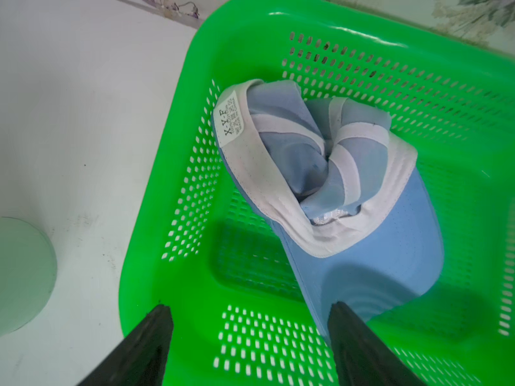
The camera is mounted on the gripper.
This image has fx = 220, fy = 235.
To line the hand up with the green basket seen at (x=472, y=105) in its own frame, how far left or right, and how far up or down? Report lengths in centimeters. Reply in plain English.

To line the gripper up with the green basket seen at (x=472, y=105) in its own frame, it should move 19.6 centimeters to the right and 6.5 centimeters up.

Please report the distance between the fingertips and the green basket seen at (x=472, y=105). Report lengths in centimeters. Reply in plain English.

From the fingertips, the distance to the green basket seen at (x=472, y=105) comes to 24.9 centimeters.

